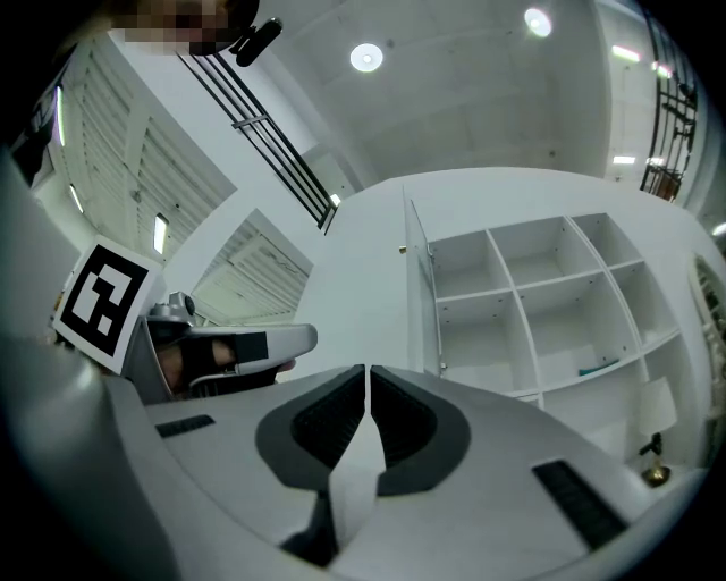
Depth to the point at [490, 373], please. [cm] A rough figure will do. I'd estimate 54 centimeters.
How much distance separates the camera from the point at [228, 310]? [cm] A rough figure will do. About 397 centimeters from the camera.
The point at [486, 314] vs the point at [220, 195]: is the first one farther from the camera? Nope
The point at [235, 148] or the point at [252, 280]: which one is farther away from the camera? It would be the point at [252, 280].
